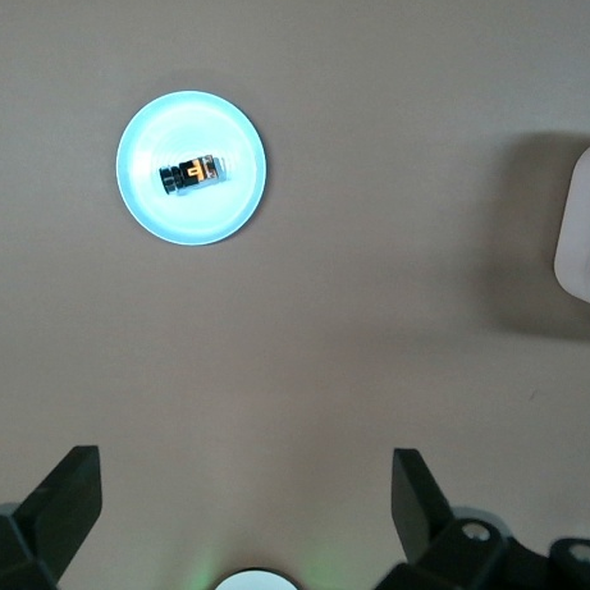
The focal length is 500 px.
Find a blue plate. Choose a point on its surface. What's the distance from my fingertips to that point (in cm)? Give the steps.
Where the fingertips would meet: at (246, 475), depth ≈ 16.4 cm
Blue plate: at (184, 126), depth ≈ 61.0 cm
Forward = object depth - fingertip depth = 61.0 - 16.4 = 44.6 cm
Right of the fingertips ≈ -10.4 cm
Down from the fingertips ≈ -26.2 cm
Total distance = sqrt(forward^2 + right^2 + down^2) = sqrt(44.6^2 + (-10.4)^2 + (-26.2)^2) = 52.8 cm
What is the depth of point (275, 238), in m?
0.64
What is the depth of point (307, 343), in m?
0.66
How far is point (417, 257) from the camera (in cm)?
63.6
